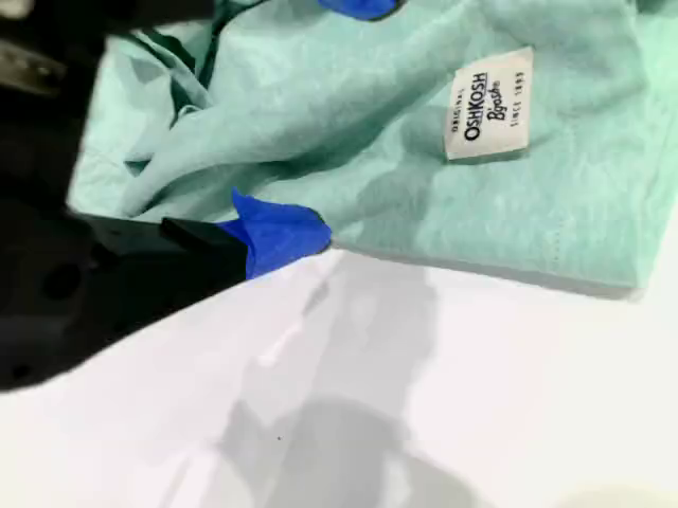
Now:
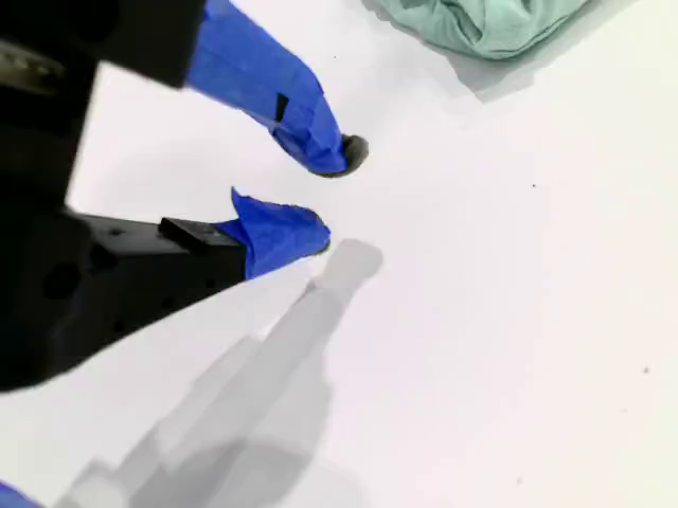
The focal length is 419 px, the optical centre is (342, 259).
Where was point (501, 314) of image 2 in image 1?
out of view
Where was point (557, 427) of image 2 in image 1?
out of view
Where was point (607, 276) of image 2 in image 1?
out of view
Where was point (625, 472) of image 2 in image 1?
out of view
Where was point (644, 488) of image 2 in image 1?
out of view
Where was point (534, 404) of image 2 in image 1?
out of view
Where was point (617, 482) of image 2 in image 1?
out of view
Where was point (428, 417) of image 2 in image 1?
out of view
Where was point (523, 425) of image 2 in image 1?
out of view
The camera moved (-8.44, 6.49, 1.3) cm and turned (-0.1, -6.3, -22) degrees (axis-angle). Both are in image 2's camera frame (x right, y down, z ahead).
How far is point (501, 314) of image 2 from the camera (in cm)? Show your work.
In image 1: out of view, so can't triangulate
Estimated depth: about 9.1 cm
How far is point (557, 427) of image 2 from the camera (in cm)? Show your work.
In image 1: out of view, so can't triangulate
Estimated depth: about 7.3 cm
